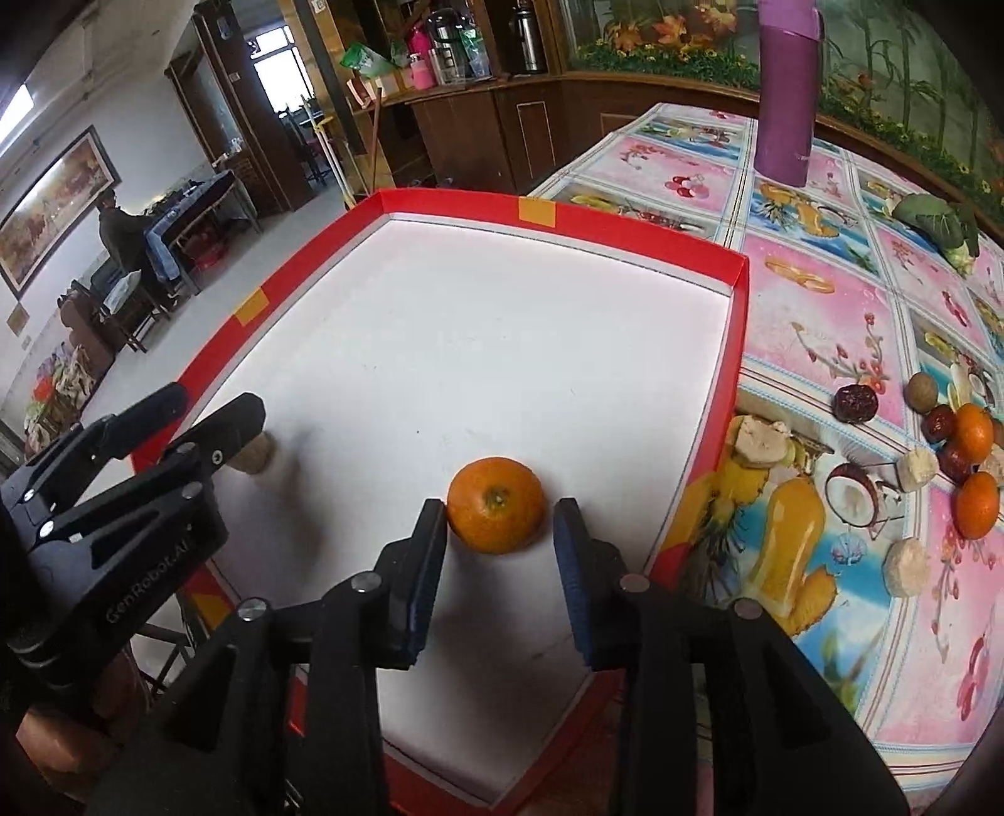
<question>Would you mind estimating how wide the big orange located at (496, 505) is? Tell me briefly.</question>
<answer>About 3.1 cm.</answer>
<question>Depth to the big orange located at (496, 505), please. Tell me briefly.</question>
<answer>That's 11.1 cm.</answer>
